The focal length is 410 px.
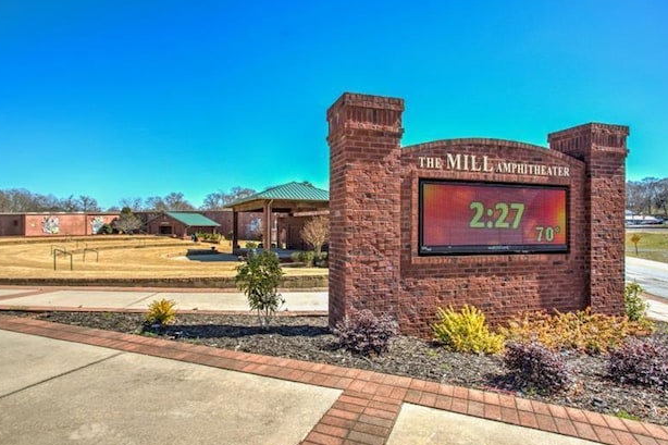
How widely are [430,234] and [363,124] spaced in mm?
1857

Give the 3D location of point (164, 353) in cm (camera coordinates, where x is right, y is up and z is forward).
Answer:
(-184, -142, 448)

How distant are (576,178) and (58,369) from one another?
25.0 ft

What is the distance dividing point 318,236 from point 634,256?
2919cm

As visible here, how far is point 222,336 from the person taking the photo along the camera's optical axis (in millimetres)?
5307

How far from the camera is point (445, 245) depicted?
6.11 m

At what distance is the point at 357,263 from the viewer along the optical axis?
5.44 m

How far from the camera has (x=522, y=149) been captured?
6557 mm

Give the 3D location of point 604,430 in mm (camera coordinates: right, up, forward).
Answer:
(1903, -1462, 2918)

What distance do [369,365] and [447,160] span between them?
332cm

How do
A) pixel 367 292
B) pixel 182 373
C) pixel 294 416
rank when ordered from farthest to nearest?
1. pixel 367 292
2. pixel 182 373
3. pixel 294 416

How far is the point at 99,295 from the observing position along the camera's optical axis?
8851 mm

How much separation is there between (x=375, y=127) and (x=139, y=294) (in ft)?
22.1

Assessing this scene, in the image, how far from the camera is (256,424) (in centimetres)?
292

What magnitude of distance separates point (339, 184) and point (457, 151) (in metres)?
1.94

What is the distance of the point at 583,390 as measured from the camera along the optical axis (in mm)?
3827

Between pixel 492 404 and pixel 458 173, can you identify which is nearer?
pixel 492 404

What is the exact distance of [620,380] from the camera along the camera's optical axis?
4.12 metres

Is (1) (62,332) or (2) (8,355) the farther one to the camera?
(1) (62,332)

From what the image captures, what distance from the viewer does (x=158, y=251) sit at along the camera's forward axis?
2757cm

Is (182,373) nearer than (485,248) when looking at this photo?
Yes

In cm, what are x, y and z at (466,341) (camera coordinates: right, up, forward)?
(166, -148, 518)

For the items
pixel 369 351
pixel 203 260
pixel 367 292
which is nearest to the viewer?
pixel 369 351
